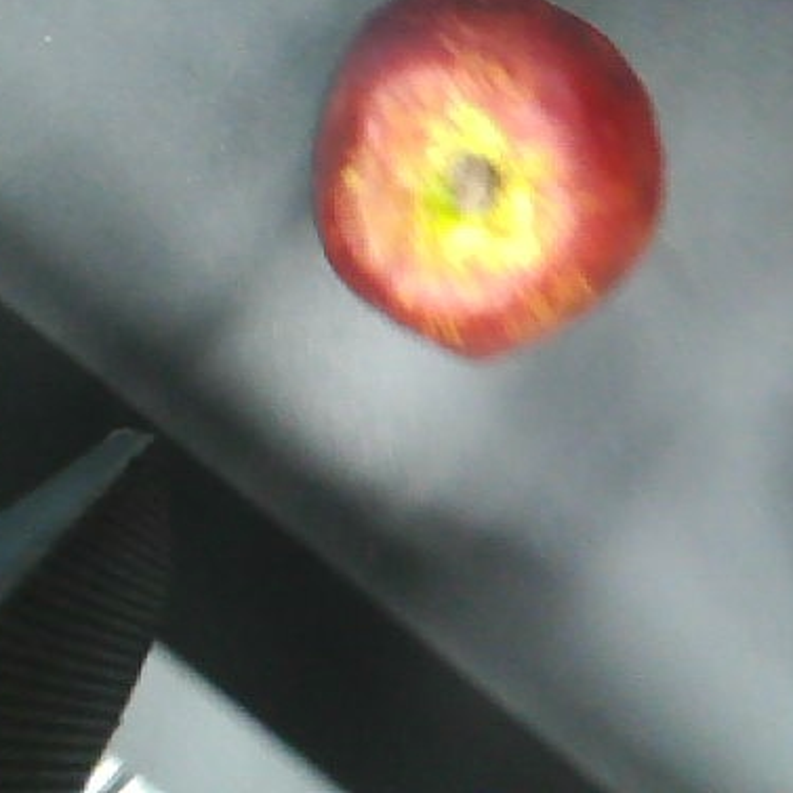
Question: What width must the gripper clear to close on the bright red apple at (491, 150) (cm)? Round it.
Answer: 7 cm

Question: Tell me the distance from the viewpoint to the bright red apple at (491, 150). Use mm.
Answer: 185 mm

